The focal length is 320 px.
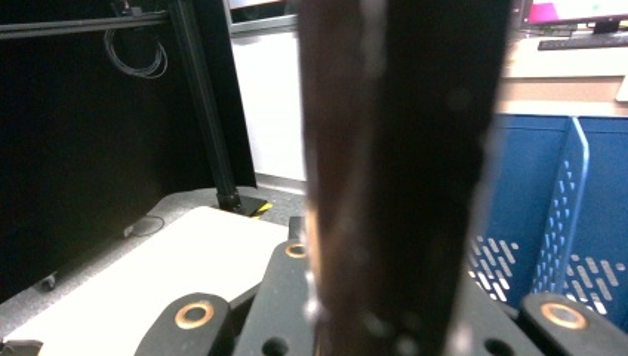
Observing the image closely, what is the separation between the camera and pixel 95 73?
132.4 cm

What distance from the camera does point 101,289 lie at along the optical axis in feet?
1.77

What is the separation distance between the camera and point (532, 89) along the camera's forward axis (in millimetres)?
1191

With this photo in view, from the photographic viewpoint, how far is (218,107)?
5.272 ft

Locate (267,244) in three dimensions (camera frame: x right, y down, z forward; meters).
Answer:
(-0.083, 0.121, 0.597)

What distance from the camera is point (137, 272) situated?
57.0 cm

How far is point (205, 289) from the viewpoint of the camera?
1.681 ft

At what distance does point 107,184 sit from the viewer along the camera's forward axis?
146.4 cm

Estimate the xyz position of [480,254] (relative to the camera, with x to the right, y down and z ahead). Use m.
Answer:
(0.186, 0.084, 0.353)

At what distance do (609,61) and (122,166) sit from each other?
1.96 meters

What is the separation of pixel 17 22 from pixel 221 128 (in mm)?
825

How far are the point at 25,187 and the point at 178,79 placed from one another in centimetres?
79.8

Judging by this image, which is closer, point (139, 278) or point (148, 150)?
point (139, 278)

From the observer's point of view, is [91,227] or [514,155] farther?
[91,227]

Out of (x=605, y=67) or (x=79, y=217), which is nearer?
(x=605, y=67)

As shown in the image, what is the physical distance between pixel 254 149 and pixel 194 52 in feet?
2.26

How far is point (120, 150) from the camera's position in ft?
4.87

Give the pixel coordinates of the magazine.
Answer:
(403, 171)
